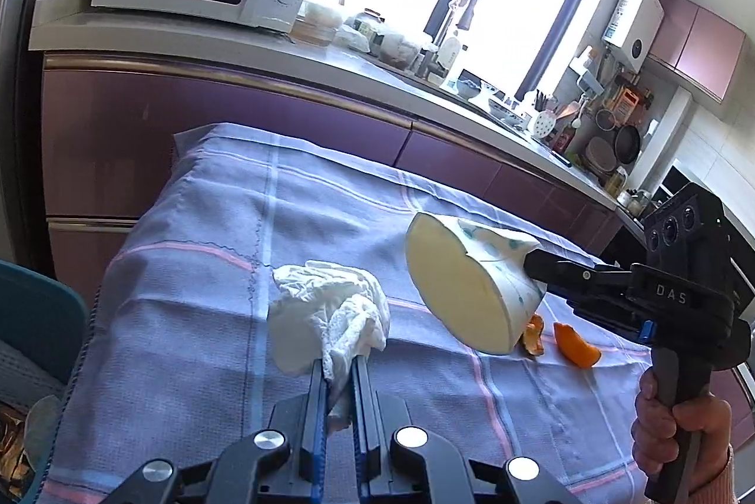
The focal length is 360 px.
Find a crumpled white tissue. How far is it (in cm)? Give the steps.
Pixel: (328, 319)
Edge pixels: (269, 334), (383, 348)
Size in pixels = sqrt((383 - 269)**2 + (348 - 334)**2) = 115 px
Real size ~ 4.4 cm
Distance = focal length * real size / size in pixels = 360 * 4.4 / 115 = 13.8 cm
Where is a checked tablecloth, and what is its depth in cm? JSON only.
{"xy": [192, 308], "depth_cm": 19.1}
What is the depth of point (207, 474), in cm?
7.1
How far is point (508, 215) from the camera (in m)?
0.528
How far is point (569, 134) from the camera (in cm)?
159.7
